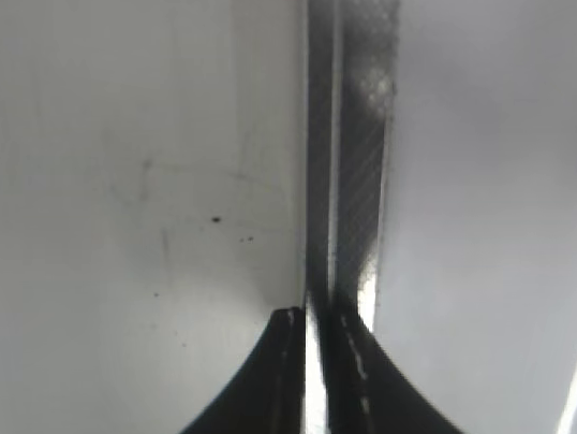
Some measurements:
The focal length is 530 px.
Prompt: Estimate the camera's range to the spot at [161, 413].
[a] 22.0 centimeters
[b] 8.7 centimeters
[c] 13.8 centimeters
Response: c

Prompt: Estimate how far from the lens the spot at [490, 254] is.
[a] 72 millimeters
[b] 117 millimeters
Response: b

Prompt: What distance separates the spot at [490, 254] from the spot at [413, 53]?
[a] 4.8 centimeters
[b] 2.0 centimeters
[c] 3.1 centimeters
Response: a

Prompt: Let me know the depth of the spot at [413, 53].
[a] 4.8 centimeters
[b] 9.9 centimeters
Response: b

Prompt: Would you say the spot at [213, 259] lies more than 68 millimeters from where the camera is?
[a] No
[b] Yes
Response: b

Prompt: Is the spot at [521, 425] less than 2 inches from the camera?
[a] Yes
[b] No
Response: b

